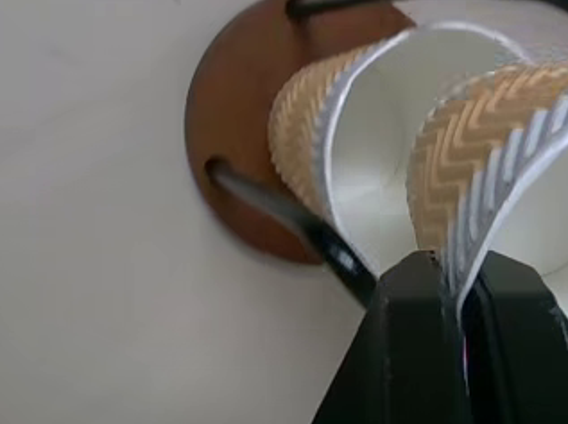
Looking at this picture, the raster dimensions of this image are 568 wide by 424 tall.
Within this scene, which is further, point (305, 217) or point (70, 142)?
point (70, 142)

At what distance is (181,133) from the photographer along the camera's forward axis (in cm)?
26.1

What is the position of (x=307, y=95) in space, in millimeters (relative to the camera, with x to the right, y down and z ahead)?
(8, -37, 222)

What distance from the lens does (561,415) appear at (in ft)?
0.205

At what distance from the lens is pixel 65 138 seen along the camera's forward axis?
0.250 m

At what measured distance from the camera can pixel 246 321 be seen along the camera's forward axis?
28.2 cm

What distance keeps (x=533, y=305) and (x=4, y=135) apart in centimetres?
21.0

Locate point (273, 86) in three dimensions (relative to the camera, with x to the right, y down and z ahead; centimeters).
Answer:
(-0.3, -4.6, 26.0)

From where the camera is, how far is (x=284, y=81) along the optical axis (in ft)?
0.855

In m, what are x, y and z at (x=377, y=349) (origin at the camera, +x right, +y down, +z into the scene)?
(0.009, 0.014, 0.071)

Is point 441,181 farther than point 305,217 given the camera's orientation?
No

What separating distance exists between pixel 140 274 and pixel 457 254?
19.5 centimetres

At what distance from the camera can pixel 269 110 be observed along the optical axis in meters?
0.261

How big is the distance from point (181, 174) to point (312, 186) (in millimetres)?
73

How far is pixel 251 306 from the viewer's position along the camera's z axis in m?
0.281

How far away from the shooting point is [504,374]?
6.7 centimetres

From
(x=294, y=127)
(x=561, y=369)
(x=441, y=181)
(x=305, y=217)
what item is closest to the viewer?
(x=561, y=369)

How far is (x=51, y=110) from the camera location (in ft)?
0.809

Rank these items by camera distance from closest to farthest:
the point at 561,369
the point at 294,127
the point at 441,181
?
the point at 561,369 < the point at 441,181 < the point at 294,127

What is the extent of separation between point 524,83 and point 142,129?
7.01 inches

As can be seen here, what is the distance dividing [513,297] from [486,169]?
0.019m

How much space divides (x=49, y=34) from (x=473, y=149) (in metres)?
0.185
